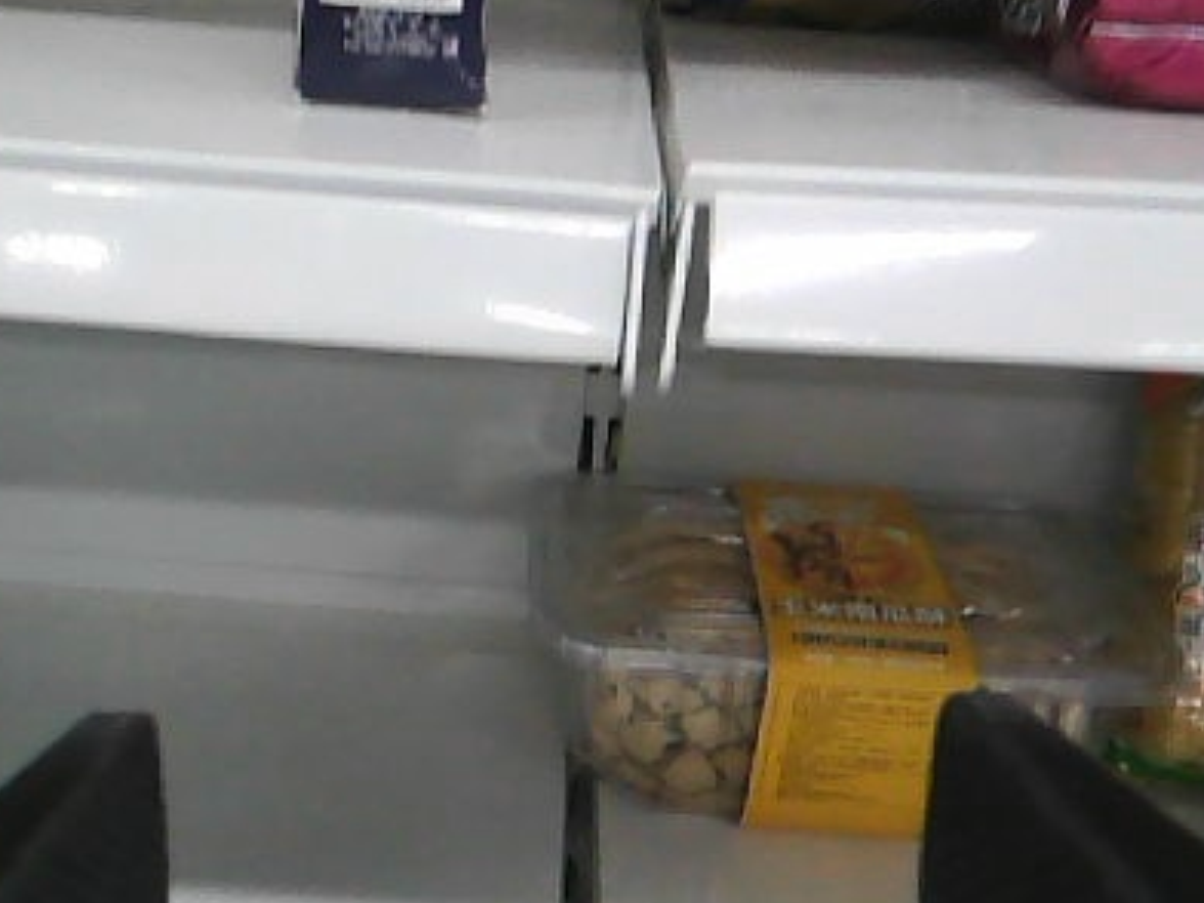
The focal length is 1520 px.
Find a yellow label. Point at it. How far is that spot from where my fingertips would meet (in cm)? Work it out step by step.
Where the fingertips would meet: at (543, 809), depth ≈ 12.0 cm
Yellow label: at (824, 658), depth ≈ 53.4 cm
Ahead = object depth − fingertip depth = 53.4 − 12.0 = 41.4 cm
Right of the fingertips ≈ 9.9 cm
Down from the fingertips ≈ 5.0 cm
Total distance = √(ahead² + right² + down²) = √(41.4² + 9.9² + 5.0²) = 42.9 cm
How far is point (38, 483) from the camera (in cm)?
70.2
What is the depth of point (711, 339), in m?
0.27
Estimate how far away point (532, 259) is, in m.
0.29
